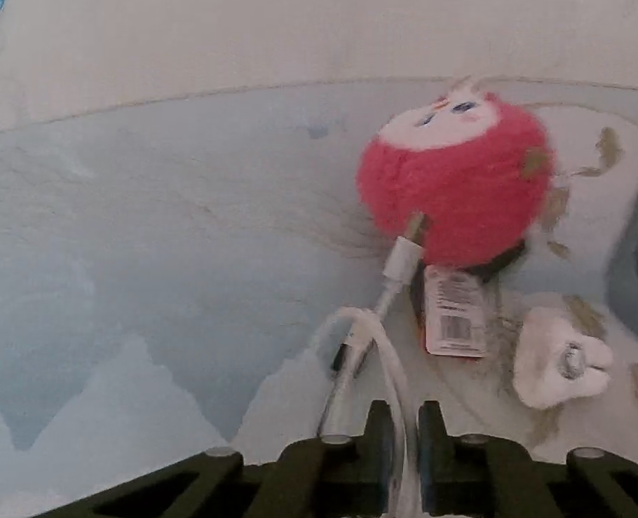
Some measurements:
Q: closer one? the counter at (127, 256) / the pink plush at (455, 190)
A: The pink plush is nearer the lens.
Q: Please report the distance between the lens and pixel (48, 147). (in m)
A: Depth: 0.347 m.
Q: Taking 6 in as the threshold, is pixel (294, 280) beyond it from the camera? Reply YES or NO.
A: YES.
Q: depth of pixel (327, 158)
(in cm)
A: It's roughly 32.1 cm from the lens.
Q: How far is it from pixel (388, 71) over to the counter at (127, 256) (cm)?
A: Close to 21.0 cm.
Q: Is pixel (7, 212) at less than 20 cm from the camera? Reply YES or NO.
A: NO.
